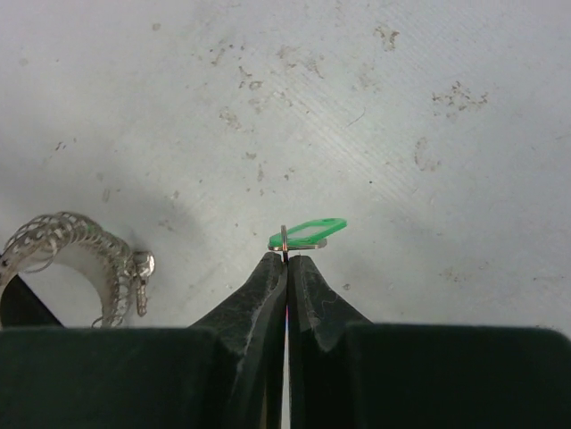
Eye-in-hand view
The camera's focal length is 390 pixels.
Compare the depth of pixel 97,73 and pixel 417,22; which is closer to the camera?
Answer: pixel 417,22
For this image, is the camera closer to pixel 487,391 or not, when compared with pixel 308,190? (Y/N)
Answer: Y
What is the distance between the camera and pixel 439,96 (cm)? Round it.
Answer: 28
